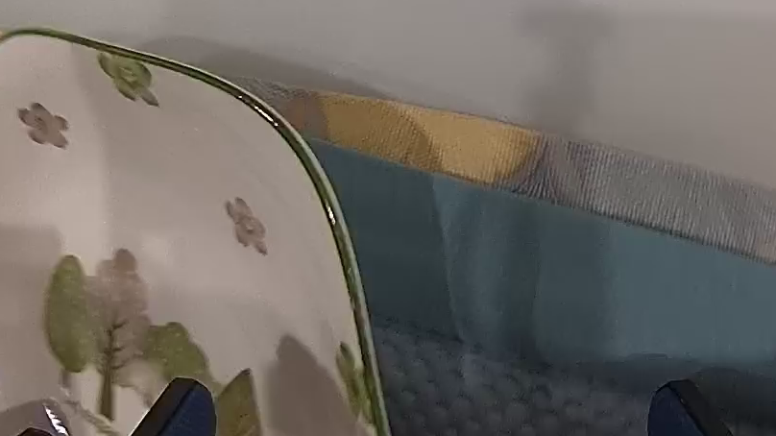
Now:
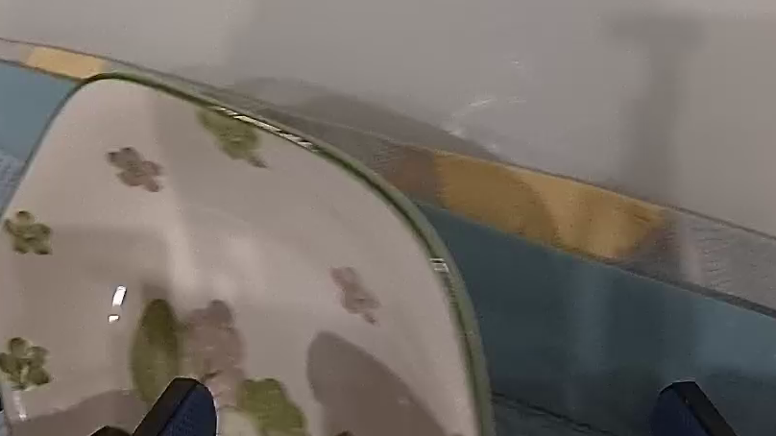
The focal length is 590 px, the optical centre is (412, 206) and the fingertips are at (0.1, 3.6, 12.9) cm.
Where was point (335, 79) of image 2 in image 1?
[233, 32]
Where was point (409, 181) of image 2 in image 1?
[298, 119]
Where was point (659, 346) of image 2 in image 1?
[544, 261]
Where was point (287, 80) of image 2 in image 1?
[189, 35]
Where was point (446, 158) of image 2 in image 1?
[331, 98]
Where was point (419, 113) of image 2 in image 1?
[308, 61]
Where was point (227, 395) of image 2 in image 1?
[133, 344]
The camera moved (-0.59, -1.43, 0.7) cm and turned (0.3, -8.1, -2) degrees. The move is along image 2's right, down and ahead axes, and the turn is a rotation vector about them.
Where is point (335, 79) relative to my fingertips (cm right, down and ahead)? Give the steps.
Match in image 1: (233, 32)
Lens distortion: too large to triangulate
Estimated depth ~ 13.7 cm
Right of the camera = (x - centre x) * depth / focal length = (335 - 412) * 13.7 / 590 = -1.8 cm
Down from the camera = (y - centre y) * depth / focal length = (79 - 206) * 13.7 / 590 = -2.9 cm
From the fingertips = (right, down, depth) - fingertips = (-1.8, -2.9, 13.7) - (0.1, 3.6, 12.9) = (-1.9, -6.5, 0.8) cm
Is that point where the fingertips would close? no
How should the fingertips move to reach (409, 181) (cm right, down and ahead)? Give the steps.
Match in image 1: (298, 119)
Lens distortion: small
Without the rotation = (298, 119) rotated by (-0.3, 8.1, 2) degrees = (386, 121)
Disparity in y = 121 - 181 = -60 px
Pixels from centre = 121 - 206 = -85 px
Depth = (focal length * move down - pixels from centre * move ahead) / disparity = (590 * (-1.43) - (-85) * 0.7) / (-60) = (-843.7 - (-59.5)) / (-60) = -784.2 / (-60) = 13.1 cm
Right of the camera = (x - centre x) * depth / focal length = (409 - 412) * 13.1 / 590 = -0.1 cm
Down from the camera = (y - centre y) * depth / focal length = (181 - 206) * 13.1 / 590 = -0.6 cm
From the fingertips = (right, down, depth) - fingertips = (-0.1, -0.6, 13.1) - (0.1, 3.6, 12.9) = (-0.2, -4.2, 0.2) cm
Is that point where the fingertips would close? no
